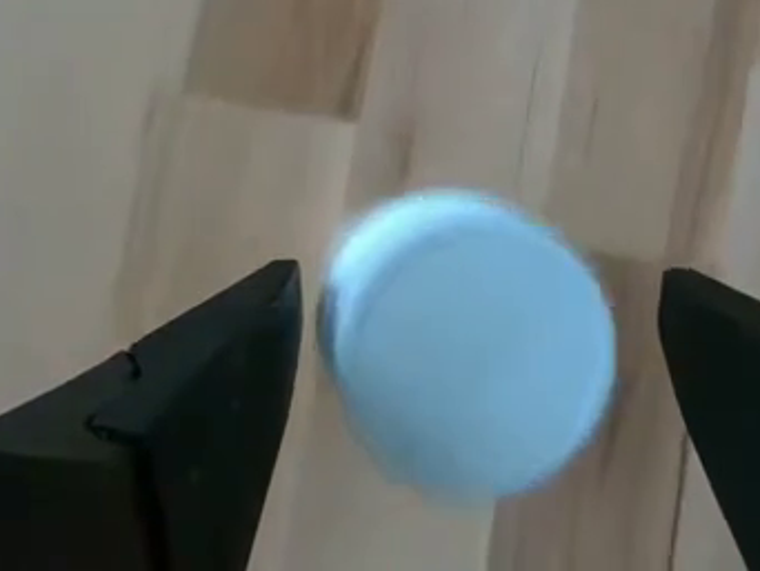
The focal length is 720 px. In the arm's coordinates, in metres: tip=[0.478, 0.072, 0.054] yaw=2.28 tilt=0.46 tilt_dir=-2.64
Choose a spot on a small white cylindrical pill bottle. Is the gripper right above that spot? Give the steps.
Small white cylindrical pill bottle: at (470, 343)
Spot straight below the gripper: (493, 305)
Offset right in the image ≈ -0.008 m
Offset up in the image ≈ -0.003 m
Image right, in the arm's axes = (cos(yaw), sin(yaw)) = (cos(2.28), sin(2.28)) = (-0.651, 0.759)
Image up, in the arm's axes = (-sin(yaw), cos(yaw)) = (-0.759, -0.651)
Move = offset right × image right + offset up × image up = -0.008 × (-0.651, 0.759) + (-0.003) × (-0.759, -0.651) = (0.007, -0.004) m
Goal = tip + move = (0.478, 0.072) + (0.007, -0.004) = (0.485, 0.068) m
Distance to move = √(0.007² + (-0.004)²) = 0.008 m
Lined up (within 0.02 m)? 0.008 < 0.02, so yes
